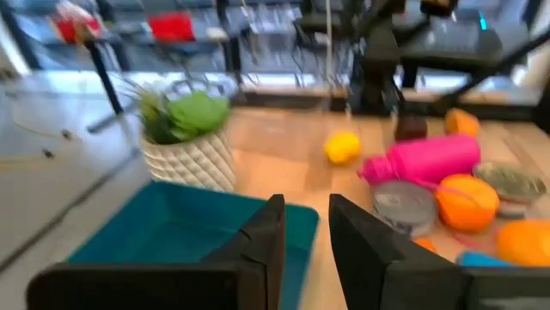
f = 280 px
**Question:** Would the test x > width / 2 evaluate to true for the bottle seen at x=418, y=162?
**Answer:** yes

**Question:** Sliding the camera sideways to get the can seen at x=404, y=201 out of the shot quickest, which way should it move, left or right?
**Answer:** left

**Question:** The can seen at x=404, y=201 sits toward which compass direction, west or east, if this photo was taken with the camera level and looking south?
**Answer:** west

